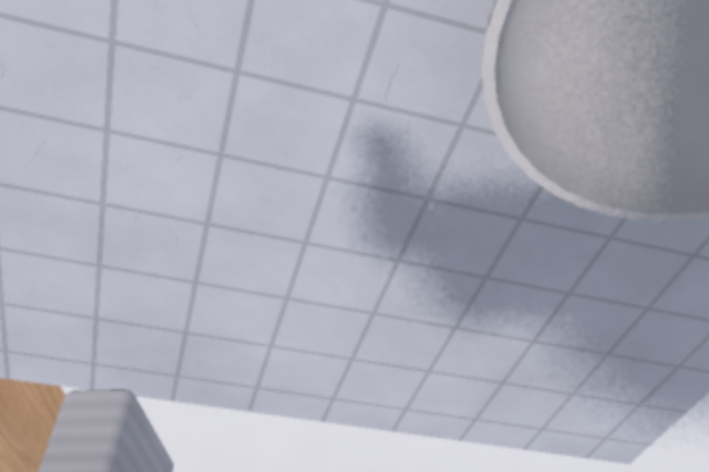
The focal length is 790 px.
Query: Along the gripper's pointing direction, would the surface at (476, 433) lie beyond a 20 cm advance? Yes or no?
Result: no
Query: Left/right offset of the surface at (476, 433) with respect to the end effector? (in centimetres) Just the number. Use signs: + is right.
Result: 2.0
